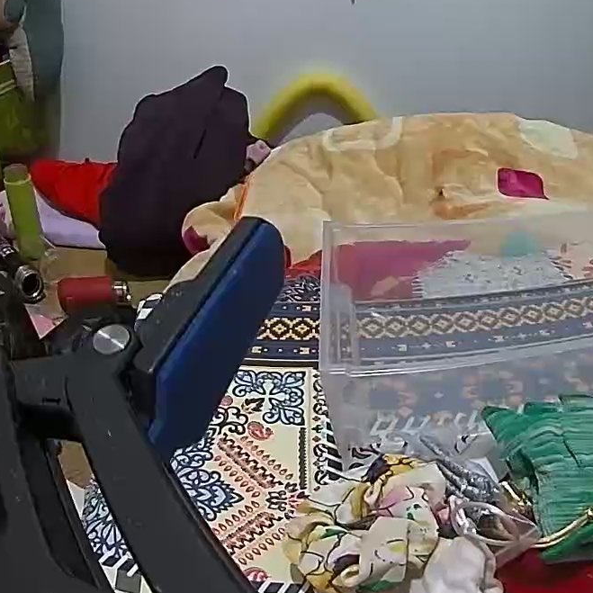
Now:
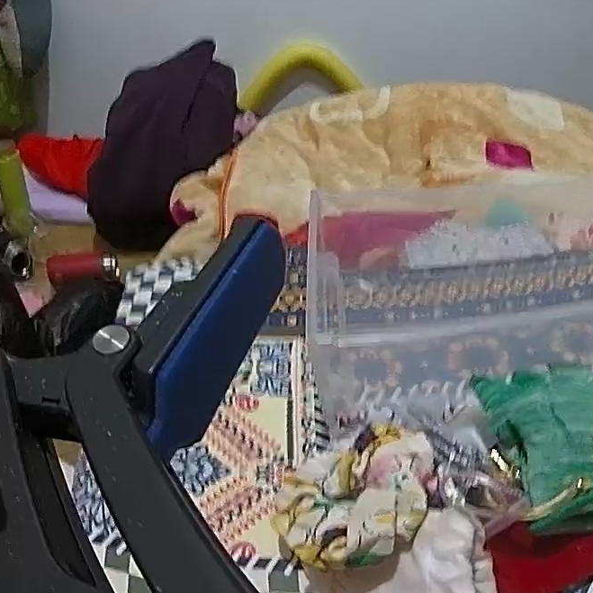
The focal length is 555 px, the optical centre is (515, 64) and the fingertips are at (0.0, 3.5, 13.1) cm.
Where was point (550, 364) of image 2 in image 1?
[562, 395]
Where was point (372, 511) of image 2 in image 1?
[385, 539]
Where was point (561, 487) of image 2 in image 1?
[573, 516]
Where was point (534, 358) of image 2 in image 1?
[547, 389]
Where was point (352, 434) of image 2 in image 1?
[364, 463]
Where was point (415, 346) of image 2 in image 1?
[428, 377]
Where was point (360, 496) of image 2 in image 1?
[372, 525]
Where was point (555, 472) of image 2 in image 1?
[567, 501]
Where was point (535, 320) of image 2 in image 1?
[548, 351]
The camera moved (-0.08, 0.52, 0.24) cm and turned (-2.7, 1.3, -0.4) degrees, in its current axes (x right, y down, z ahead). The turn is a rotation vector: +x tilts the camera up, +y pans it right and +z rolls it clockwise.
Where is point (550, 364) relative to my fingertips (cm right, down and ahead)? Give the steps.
In image 1: (562, 395)
Lens distortion: too large to triangulate
Depth ≈ 29.7 cm
Right of the camera ≈ 2.1 cm
Down from the camera ≈ 18.0 cm
Offset = (right, down, depth) - fingertips = (2.1, 18.0, 29.7) - (0.0, 3.5, 13.1) = (2.1, 14.5, 16.6) cm
Is that point where the fingertips would close? no
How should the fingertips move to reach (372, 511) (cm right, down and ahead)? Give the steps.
In image 1: (385, 539)
Lens distortion: too large to triangulate
Depth ≈ 16.0 cm
Right of the camera ≈ -5.6 cm
Down from the camera ≈ 17.7 cm
Offset = (right, down, depth) - fingertips = (-5.6, 17.7, 16.0) - (0.0, 3.5, 13.1) = (-5.6, 14.2, 2.9) cm
Is that point where the fingertips would close? no
